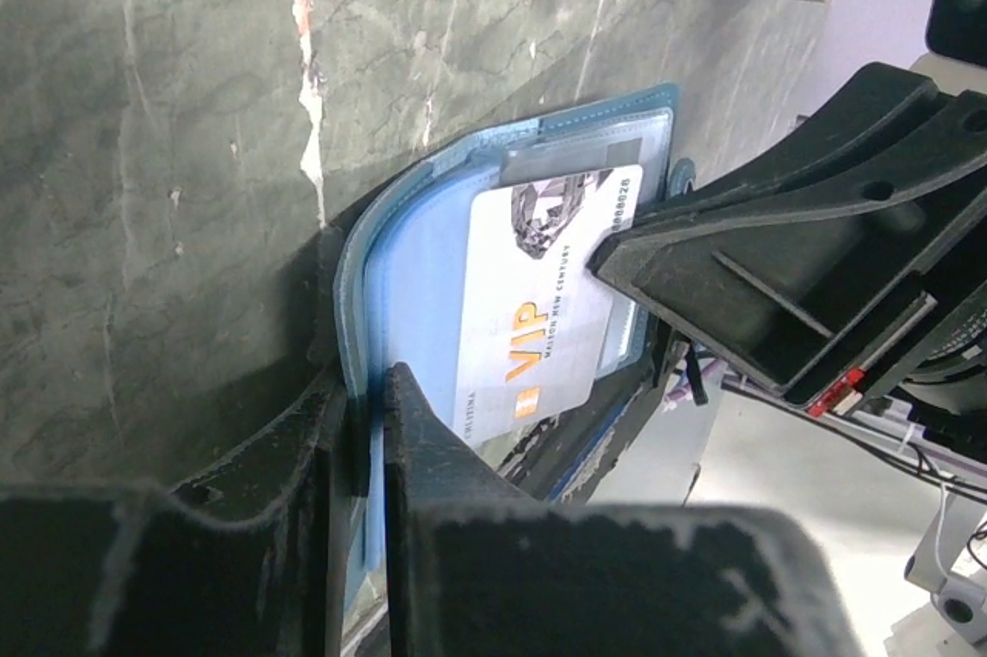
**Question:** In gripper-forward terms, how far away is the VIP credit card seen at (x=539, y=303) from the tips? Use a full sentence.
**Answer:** The forward offset of the VIP credit card seen at (x=539, y=303) from the gripper's fingertips along the gripper's axis is 1.4 inches.

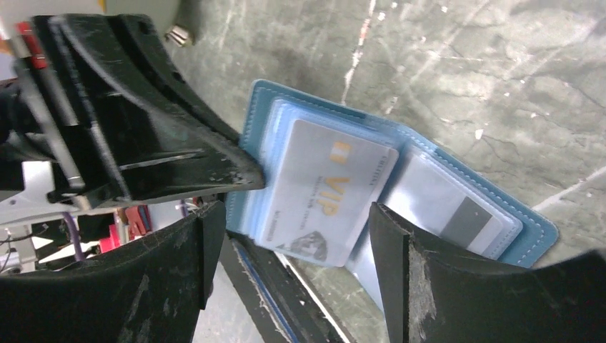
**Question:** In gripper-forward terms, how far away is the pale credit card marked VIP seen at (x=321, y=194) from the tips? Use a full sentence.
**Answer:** The forward offset of the pale credit card marked VIP seen at (x=321, y=194) from the gripper's fingertips along the gripper's axis is 0.6 inches.

